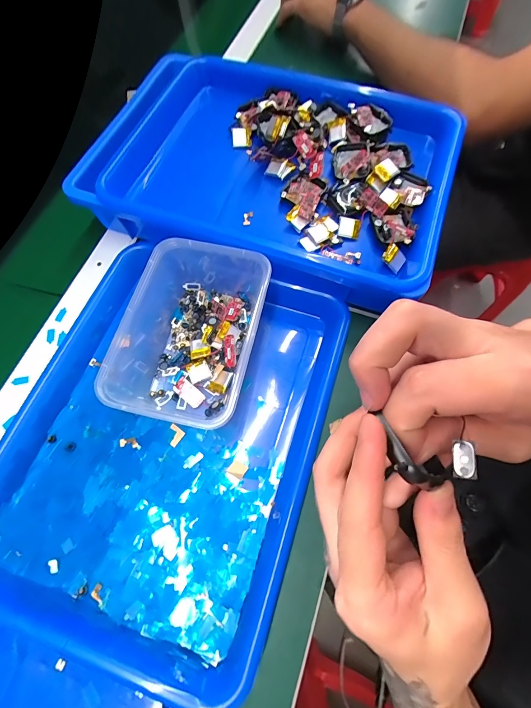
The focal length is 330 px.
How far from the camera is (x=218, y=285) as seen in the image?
13.72 inches

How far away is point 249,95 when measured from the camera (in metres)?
0.40

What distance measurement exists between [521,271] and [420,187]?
63.9 centimetres

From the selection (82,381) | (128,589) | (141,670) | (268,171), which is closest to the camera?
(141,670)

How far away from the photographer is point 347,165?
1.135 ft

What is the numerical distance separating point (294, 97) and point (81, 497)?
475 millimetres

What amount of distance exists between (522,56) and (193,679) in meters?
0.70

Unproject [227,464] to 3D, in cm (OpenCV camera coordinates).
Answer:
(-3.3, 9.7, 28.6)

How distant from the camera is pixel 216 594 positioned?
0.811ft

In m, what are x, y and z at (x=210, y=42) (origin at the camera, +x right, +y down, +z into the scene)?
(-0.181, -1.026, 1.077)

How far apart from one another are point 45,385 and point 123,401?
0.10 meters

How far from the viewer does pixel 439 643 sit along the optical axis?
142 millimetres

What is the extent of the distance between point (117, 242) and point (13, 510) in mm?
285

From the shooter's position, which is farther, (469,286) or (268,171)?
(469,286)

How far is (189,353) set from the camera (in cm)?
31.7

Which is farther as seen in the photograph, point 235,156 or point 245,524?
point 235,156

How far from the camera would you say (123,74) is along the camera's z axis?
1.04 meters

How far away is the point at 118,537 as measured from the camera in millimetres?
260

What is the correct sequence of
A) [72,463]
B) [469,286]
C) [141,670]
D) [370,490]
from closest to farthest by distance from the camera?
[370,490] < [141,670] < [72,463] < [469,286]

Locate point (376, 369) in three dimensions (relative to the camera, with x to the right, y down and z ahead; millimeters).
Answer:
(47, 7, 140)

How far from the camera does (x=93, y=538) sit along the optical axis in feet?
0.86

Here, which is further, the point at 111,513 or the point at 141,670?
the point at 111,513

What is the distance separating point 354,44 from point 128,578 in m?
0.70
